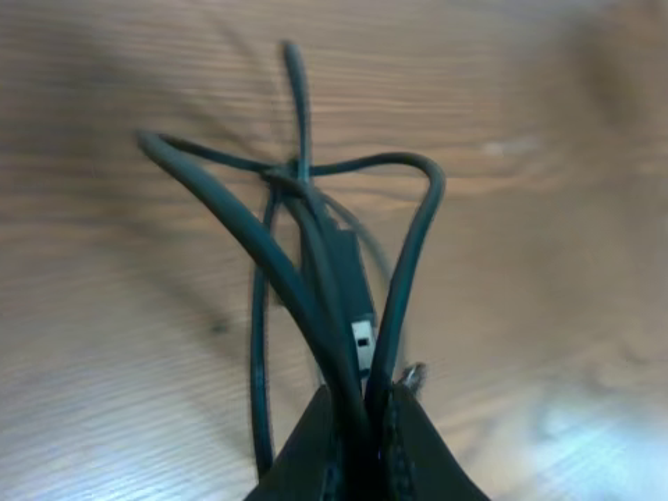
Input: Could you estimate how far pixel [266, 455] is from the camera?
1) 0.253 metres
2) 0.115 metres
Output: 1
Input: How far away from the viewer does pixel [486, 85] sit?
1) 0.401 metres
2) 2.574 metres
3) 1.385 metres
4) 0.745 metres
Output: 1
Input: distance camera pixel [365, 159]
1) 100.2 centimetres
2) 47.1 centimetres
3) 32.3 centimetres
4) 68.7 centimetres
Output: 3
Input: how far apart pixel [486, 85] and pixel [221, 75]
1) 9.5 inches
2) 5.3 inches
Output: 1
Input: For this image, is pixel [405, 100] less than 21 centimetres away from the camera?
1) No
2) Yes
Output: 1
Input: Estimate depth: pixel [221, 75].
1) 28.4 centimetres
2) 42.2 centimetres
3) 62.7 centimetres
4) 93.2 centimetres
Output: 1
